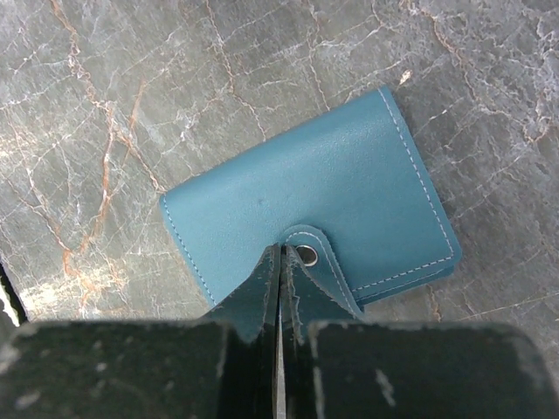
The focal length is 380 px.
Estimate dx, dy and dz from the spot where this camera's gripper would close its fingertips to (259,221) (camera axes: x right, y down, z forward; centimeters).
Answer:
(-0.8, -1.3, 0.1)

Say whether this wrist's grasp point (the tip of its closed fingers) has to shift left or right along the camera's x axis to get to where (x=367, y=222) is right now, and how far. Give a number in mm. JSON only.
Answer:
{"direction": "right", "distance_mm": 33}

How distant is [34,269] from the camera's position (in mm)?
203

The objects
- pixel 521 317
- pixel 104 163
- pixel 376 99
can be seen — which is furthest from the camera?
pixel 104 163

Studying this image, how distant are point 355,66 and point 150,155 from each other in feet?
0.33

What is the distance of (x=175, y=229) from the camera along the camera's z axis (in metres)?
0.16

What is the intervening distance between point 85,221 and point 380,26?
163 mm

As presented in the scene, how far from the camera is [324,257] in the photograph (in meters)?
0.14

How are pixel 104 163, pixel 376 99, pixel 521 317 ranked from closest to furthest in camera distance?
pixel 376 99, pixel 521 317, pixel 104 163

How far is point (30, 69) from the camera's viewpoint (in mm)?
179

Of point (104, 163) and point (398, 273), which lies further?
point (104, 163)

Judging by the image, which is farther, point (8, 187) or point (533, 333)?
point (8, 187)

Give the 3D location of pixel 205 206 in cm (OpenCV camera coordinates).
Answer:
(-3.0, -0.1, 15.5)

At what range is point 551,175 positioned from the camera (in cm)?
14.4

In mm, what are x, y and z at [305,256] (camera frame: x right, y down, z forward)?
(10, 18, 146)

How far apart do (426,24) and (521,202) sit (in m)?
0.08

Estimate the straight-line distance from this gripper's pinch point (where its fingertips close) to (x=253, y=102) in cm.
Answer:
6.5

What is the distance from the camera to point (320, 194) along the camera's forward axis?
0.14 m

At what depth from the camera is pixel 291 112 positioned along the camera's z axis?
0.521ft

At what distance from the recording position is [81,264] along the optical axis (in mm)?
196

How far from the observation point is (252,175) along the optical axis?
0.491 feet

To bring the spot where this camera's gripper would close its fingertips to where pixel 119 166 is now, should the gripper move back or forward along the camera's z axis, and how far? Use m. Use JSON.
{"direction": "forward", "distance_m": 0.031}

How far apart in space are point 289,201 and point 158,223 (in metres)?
0.07

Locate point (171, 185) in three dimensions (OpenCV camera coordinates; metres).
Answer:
(-0.050, -0.011, 0.176)

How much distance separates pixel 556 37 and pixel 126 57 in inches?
6.78

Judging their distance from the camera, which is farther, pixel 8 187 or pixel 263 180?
pixel 8 187

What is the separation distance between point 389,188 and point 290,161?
0.04 metres
